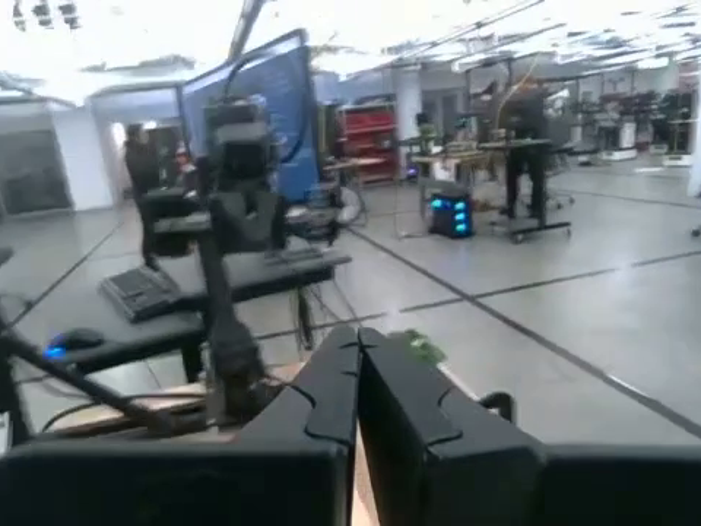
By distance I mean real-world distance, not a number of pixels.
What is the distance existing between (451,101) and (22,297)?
487.1cm

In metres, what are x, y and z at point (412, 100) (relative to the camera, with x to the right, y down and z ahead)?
(0.710, -1.909, 5.609)

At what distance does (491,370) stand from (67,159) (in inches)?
193.33

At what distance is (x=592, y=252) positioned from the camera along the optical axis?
412.6 centimetres

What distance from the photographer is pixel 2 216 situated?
4875mm

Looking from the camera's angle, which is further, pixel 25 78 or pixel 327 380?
pixel 25 78

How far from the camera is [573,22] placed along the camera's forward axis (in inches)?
207.70

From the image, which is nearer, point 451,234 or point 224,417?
point 224,417

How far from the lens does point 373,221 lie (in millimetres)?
5892

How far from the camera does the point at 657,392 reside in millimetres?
2184

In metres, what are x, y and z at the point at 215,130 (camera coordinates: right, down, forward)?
(-0.150, -0.146, 0.510)

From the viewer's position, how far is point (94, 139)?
5045 millimetres

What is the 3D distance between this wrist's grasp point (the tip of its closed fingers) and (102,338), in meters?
1.075

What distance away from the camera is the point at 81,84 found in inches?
187.03

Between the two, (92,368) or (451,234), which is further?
(451,234)

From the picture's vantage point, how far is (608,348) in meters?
2.592

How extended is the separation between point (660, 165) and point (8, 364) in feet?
21.382

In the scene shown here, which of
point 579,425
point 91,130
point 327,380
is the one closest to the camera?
point 327,380

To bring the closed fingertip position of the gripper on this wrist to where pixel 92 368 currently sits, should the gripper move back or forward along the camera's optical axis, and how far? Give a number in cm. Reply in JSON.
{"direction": "forward", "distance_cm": 86.8}

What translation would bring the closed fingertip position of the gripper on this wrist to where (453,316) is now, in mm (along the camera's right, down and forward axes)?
(657, 328, 3027)

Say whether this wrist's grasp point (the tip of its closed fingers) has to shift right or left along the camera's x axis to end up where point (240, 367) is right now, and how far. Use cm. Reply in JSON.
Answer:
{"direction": "left", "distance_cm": 19.3}

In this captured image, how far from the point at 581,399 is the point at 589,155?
436.4 centimetres

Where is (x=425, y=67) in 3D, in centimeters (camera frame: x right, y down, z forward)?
(84.4, -223.2, 548.2)

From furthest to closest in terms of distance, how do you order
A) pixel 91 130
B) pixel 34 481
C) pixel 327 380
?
pixel 91 130 → pixel 327 380 → pixel 34 481

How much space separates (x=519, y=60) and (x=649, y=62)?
1.353 meters

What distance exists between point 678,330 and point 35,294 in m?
4.580

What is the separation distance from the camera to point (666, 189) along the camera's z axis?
537.6 cm
